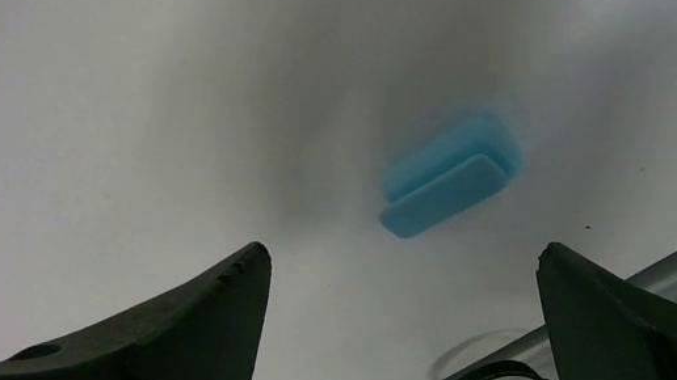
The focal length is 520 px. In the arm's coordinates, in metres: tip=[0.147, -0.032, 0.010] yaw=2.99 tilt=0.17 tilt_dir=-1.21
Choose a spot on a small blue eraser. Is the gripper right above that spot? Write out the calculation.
Small blue eraser: at (450, 176)
Going straight down, the gripper lands at: (406, 225)
Gap right in the image ≈ 0.012 m
Gap up in the image ≈ 0.020 m
Image right, in the arm's axes = (cos(yaw), sin(yaw)) = (cos(2.99), sin(2.99)) = (-0.989, 0.151)
Image up, in the arm's axes = (-sin(yaw), cos(yaw)) = (-0.151, -0.989)
Move = gap right × image right + gap up × image up = 0.012 × (-0.989, 0.151) + 0.020 × (-0.151, -0.989) = (-0.015, -0.018) m
Target = tip + move = (0.147, -0.032) + (-0.015, -0.018) = (0.132, -0.050) m
Length of the move = √((-0.015)² + (-0.018)²) = 0.023 m
Lined up (within 0.02 m)? 0.023 ≥ 0.02, so no
